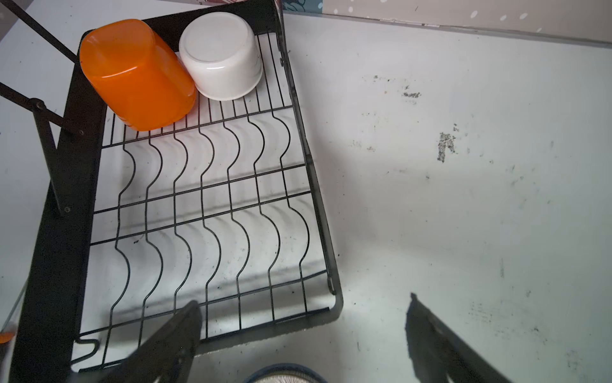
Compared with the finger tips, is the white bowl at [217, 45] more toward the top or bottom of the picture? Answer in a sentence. The white bowl at [217, 45] is closer to the top edge than the finger tips.
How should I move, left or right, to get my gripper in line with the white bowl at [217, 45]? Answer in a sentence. The lateral correction needed for the white bowl at [217, 45] is to the left.
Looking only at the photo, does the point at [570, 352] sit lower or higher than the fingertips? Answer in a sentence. In the photo, the point at [570, 352] appears lower than the fingertips.
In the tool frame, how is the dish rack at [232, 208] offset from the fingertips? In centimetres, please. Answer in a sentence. Using the gripper's own axes, the move from the fingertips to the dish rack at [232, 208] is 8.8 centimetres left, 5.7 centimetres down and 17.3 centimetres forward.
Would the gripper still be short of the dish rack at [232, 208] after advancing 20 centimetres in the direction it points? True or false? False
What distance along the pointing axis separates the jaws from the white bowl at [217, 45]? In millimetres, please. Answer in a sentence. Along the tool axis, the white bowl at [217, 45] sits beyond the tool tip by 264 millimetres.
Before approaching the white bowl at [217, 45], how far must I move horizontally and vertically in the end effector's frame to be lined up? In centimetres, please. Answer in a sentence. Aligning the claw with the white bowl at [217, 45] in the gripper frame takes 10.8 centimetres left and 11.7 centimetres up.
